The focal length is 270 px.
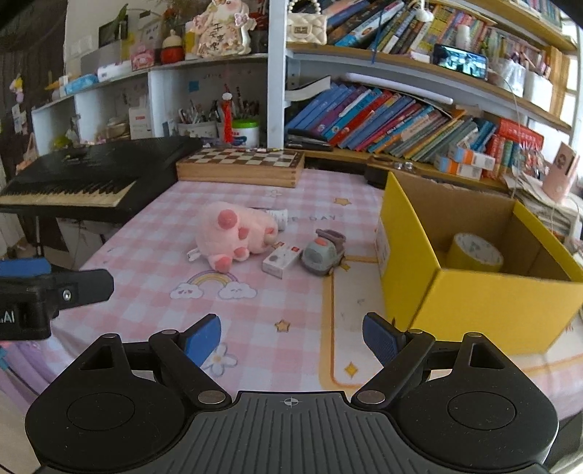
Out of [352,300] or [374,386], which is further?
[352,300]

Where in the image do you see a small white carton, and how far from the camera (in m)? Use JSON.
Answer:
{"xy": [281, 258], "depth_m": 0.350}

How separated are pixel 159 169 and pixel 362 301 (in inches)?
21.26

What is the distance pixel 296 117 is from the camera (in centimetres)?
70.4

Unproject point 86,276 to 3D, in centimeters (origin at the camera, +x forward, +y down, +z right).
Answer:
(11.6, 1.3, -11.2)

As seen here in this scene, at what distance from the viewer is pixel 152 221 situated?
44.7 cm

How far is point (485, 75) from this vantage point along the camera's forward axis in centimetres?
46.0

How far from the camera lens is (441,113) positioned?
0.629 metres

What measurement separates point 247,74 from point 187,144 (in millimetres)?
380

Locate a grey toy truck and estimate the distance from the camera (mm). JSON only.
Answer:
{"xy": [323, 253], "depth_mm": 331}

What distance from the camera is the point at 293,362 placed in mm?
244

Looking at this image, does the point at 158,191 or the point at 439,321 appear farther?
the point at 158,191

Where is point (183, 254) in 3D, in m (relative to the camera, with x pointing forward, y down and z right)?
(0.373, 0.003, -0.159)

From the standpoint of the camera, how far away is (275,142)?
26.43 inches

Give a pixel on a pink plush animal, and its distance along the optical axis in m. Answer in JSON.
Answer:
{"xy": [233, 233], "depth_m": 0.322}

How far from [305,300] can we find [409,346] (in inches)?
9.24

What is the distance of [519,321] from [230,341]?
29.7 centimetres

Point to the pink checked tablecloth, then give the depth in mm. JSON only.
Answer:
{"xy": [153, 255], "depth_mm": 366}

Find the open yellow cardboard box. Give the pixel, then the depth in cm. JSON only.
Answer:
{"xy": [485, 303], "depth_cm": 18.6}

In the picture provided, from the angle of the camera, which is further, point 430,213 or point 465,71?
point 465,71

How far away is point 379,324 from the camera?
0.113m

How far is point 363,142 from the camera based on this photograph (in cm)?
71.5
